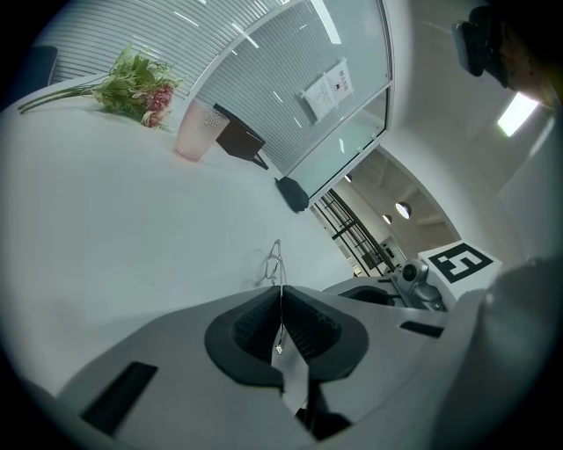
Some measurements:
The actual distance between pixel x=327, y=276 and pixel x=248, y=151 is close to 0.45 metres.
The estimated depth of pixel x=252, y=237 from the camera is 0.20 metres.
Depth comparison of pixel x=168, y=177 and pixel x=246, y=171: the farther is pixel x=246, y=171.
